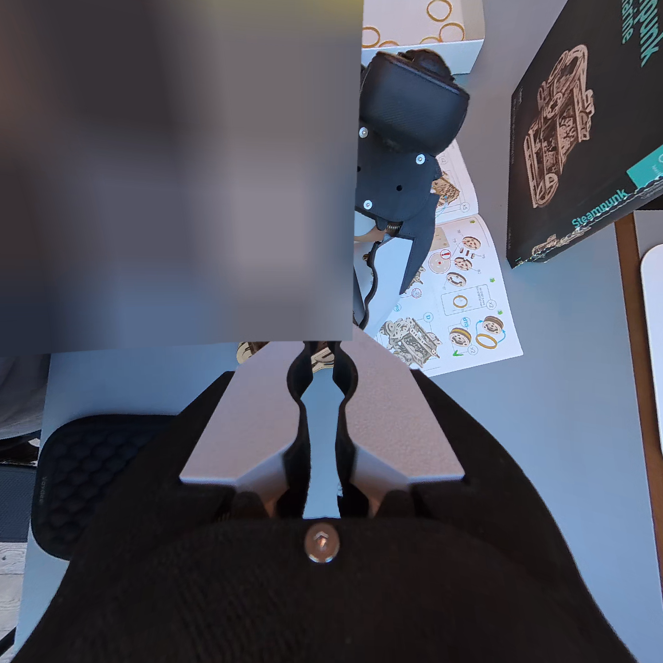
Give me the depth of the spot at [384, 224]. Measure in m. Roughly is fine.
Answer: 0.21 meters
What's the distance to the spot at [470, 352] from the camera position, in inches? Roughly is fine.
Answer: 12 inches
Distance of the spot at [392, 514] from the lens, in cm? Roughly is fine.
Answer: 6 centimeters
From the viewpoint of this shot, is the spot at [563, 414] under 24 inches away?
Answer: yes
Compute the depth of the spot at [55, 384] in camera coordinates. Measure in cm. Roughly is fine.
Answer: 29 centimeters
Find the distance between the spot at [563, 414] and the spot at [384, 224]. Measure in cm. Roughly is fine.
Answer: 25 centimeters
